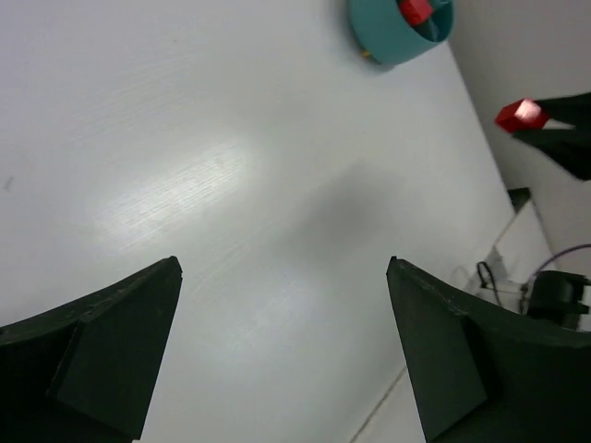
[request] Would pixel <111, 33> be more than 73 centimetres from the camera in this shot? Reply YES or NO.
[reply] NO
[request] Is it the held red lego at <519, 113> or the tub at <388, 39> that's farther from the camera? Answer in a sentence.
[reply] Between the tub at <388, 39> and the held red lego at <519, 113>, the one that lies farther from the camera is the tub.
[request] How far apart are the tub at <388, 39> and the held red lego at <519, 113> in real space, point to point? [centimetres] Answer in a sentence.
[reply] The direct distance between the tub at <388, 39> and the held red lego at <519, 113> works out to 25 centimetres.
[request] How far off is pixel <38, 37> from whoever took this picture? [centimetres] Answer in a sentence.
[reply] The distance between the camera and pixel <38, 37> comes out to 32 centimetres.
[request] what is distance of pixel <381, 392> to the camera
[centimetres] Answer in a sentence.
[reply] In this image, the depth of pixel <381, 392> is roughly 51 centimetres.
